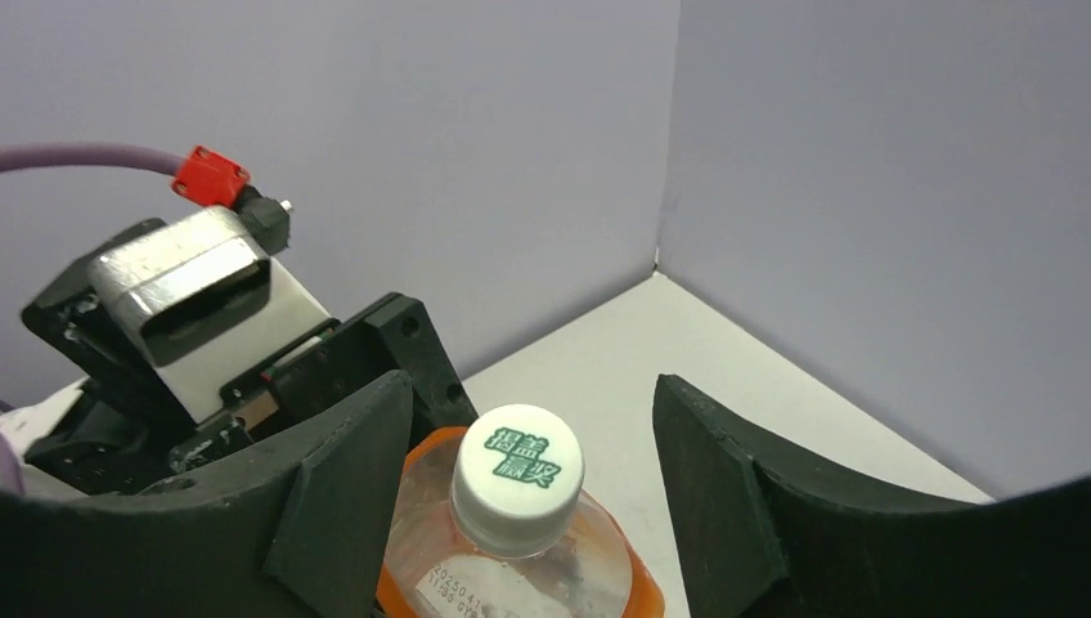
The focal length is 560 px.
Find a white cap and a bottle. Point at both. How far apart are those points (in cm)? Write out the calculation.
White cap: pixel (516, 483), depth ≈ 12.5 cm
Bottle: pixel (510, 547), depth ≈ 12.8 cm
Offset in the image plane ≈ 1.6 cm
Depth offset = 12.8 − 12.5 = 0.3 cm
Total distance = √(offset in the image plane² + depth offset²) = √(1.6² + 0.3²) = 1.6 cm
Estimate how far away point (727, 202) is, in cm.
87.4
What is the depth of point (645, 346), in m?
0.947
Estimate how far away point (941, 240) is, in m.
0.641
